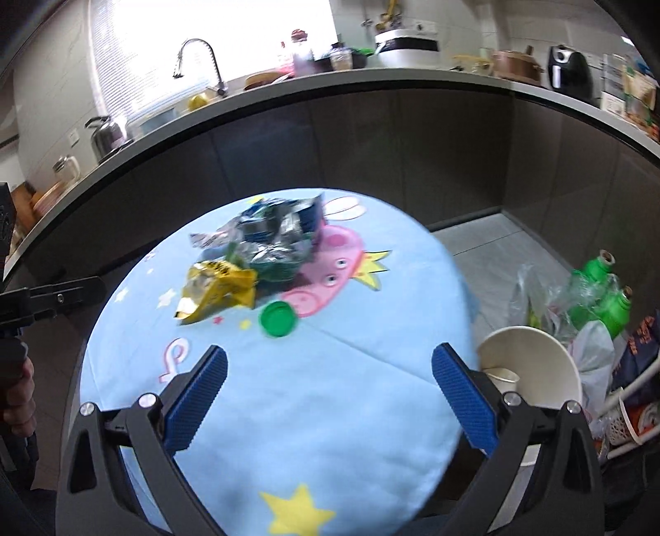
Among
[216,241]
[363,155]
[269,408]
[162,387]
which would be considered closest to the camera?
[269,408]

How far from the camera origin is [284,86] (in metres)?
0.647

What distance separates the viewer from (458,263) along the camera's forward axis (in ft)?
3.404

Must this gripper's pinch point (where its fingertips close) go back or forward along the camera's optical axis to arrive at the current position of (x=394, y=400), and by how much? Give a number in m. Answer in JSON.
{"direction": "forward", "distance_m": 0.043}

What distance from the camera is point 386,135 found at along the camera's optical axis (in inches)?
33.22

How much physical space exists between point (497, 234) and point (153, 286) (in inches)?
56.58

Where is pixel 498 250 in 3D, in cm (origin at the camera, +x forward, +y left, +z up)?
(104.9, -82.2, 11.8)

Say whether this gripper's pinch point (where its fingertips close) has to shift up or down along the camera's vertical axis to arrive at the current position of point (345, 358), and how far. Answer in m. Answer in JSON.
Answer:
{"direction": "down", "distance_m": 0.035}

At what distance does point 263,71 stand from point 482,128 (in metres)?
1.125

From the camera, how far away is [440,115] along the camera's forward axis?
0.821 metres

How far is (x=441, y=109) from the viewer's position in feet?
2.643

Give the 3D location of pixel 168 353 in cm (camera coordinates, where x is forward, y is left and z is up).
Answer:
(24.2, 18.9, -9.2)

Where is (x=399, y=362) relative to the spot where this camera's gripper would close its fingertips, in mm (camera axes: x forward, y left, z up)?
(67, -55, -36)

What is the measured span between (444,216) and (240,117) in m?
1.027

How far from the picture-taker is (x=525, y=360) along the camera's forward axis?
0.974ft

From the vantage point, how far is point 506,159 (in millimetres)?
1022

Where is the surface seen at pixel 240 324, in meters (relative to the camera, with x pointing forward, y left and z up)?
(0.259, 0.097, -0.054)

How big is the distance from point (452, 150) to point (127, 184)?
133.9 centimetres

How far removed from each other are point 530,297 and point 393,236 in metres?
0.707

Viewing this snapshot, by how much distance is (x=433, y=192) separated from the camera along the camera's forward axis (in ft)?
3.495

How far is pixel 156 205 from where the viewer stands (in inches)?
30.14

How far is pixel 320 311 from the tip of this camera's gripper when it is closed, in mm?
124

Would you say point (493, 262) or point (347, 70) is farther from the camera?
point (493, 262)

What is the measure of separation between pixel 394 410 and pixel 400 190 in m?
1.000

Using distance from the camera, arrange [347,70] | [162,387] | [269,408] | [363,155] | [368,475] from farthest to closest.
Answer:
[363,155], [347,70], [162,387], [269,408], [368,475]

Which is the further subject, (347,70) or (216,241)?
(347,70)

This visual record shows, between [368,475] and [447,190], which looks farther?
[447,190]
